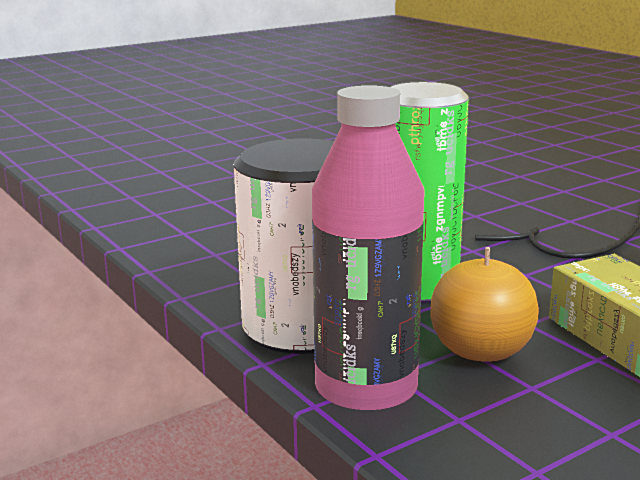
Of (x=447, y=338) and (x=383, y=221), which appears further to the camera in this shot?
(x=447, y=338)

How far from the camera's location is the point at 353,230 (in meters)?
0.416

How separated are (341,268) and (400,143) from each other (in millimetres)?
67

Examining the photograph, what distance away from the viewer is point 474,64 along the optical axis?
1.304 metres

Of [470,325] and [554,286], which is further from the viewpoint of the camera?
[554,286]

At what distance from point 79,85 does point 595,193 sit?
2.425ft

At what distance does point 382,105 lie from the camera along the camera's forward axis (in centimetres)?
40.7

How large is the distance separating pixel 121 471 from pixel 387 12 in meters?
1.042

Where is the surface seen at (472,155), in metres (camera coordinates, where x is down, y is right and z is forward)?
(-0.084, 0.151, 0.871)

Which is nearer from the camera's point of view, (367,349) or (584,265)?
(367,349)

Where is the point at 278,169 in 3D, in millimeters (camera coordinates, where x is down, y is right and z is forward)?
(-38, -22, 470)

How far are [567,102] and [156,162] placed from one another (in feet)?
1.697

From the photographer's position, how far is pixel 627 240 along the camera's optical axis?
2.154ft

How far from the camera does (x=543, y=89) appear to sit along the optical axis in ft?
3.746

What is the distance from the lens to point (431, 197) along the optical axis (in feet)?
1.754

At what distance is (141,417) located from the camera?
175.9cm

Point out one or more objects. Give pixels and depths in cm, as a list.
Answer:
- bottle (367, 257): 42.0 cm

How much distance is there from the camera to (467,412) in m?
0.449
